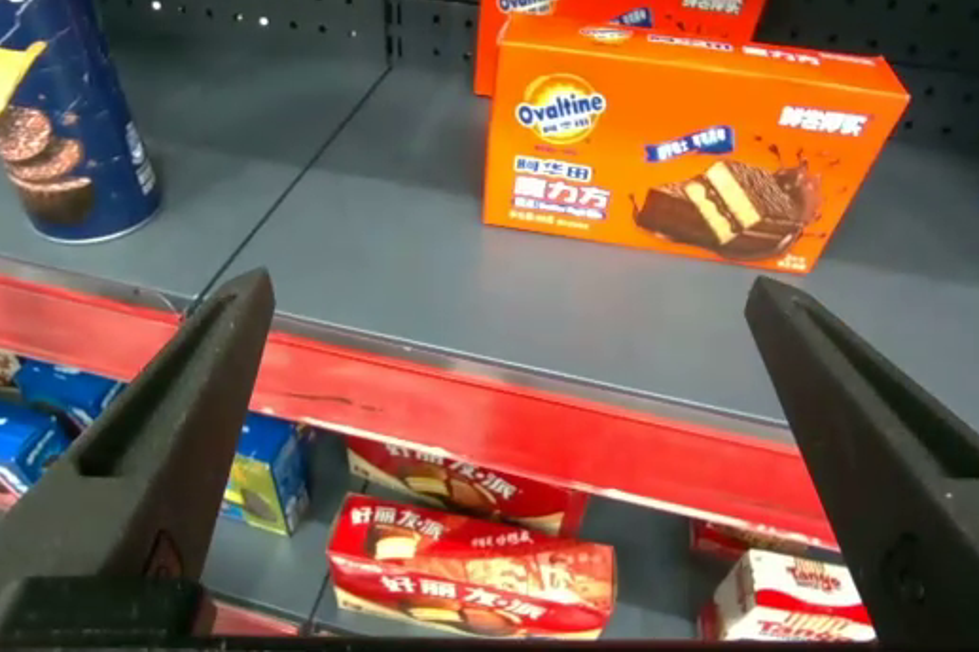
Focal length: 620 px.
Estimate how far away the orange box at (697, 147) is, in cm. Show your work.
Real span: about 16.6 cm
Edges: (491, 121), (868, 169)
Apparent span = sqrt((868 - 491)^2 + (169 - 121)^2) = 380 px
Distance = focal length * real span / apparent span = 620 * 16.6 / 380 = 27.1 cm
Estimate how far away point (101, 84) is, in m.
0.278
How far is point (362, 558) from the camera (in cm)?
49.1
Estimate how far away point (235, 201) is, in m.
0.339
